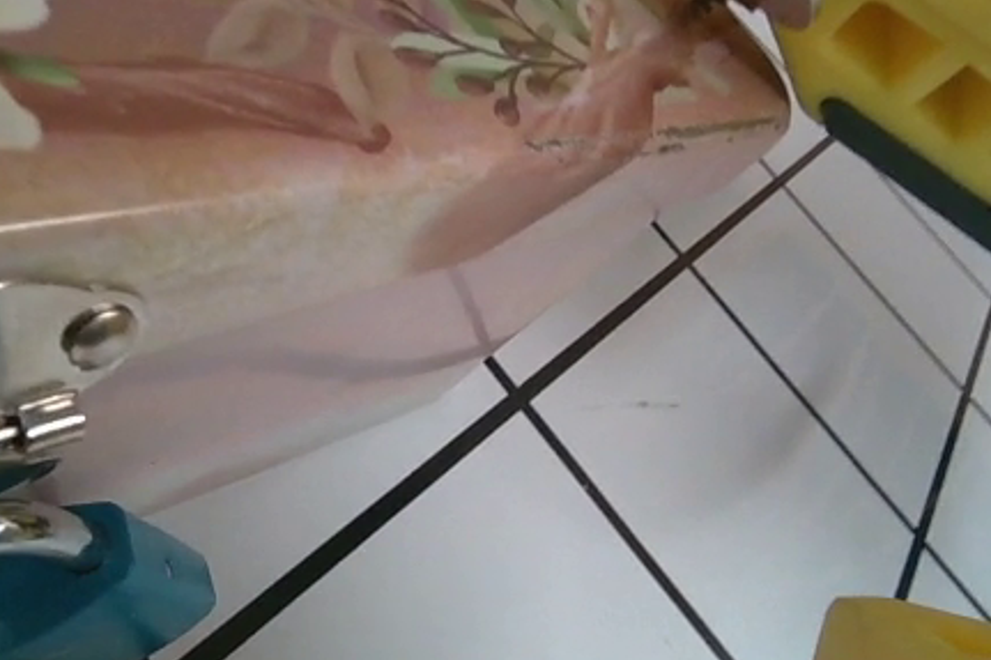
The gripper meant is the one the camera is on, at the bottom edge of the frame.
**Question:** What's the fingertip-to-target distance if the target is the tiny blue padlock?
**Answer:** 0.032 m.

